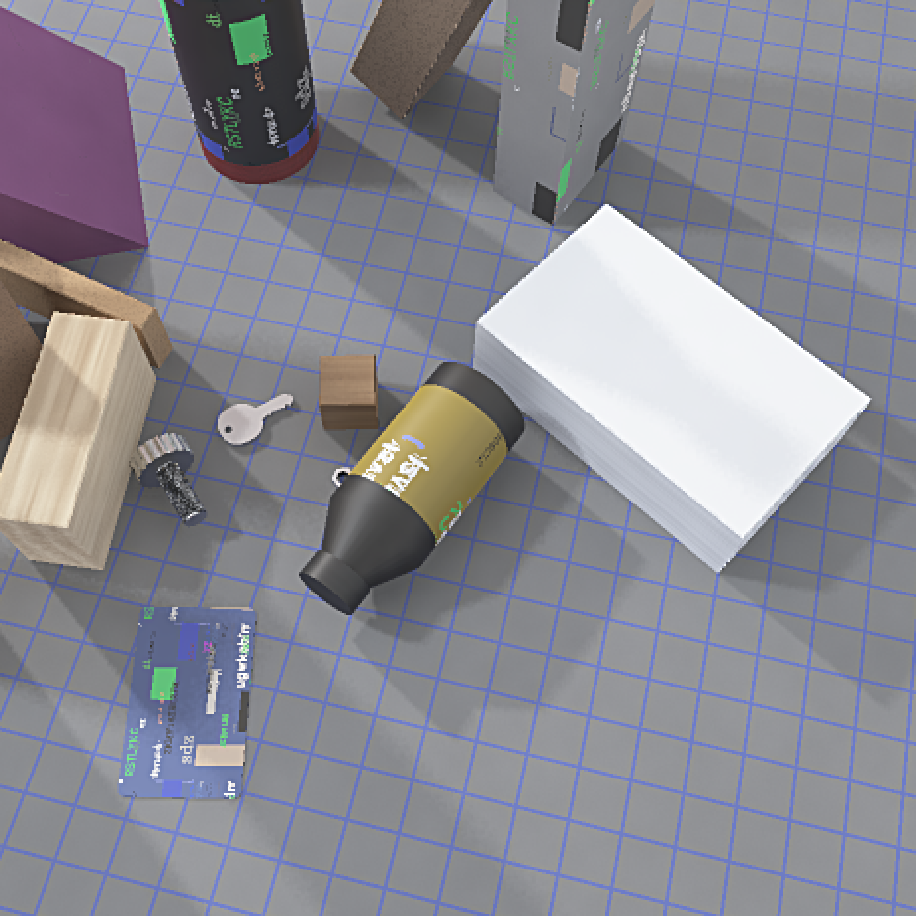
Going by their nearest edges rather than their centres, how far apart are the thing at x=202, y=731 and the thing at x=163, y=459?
Roughly 3.8 cm

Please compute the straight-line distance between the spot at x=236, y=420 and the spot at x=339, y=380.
Roughly 5.8 cm

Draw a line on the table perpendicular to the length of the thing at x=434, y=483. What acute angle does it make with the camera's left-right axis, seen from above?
Roughly 33°

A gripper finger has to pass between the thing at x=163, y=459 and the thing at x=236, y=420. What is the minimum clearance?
Roughly 1.9 cm

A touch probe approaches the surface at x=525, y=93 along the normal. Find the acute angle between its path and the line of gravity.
Roughly 90°

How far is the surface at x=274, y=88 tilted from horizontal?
Roughly 90°

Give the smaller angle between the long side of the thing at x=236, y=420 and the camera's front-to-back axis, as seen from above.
Roughly 55°

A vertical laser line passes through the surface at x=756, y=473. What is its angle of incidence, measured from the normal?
Roughly 0°

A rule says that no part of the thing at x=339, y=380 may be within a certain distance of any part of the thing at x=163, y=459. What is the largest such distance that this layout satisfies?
Roughly 6.3 cm

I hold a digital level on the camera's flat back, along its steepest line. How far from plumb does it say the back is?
Roughly 65°

